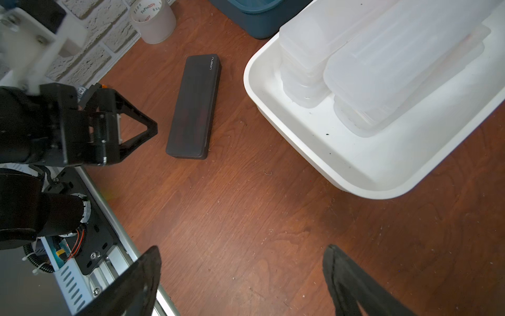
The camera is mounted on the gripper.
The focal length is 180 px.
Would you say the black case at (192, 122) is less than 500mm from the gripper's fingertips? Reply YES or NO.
YES
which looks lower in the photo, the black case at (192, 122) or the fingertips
the fingertips
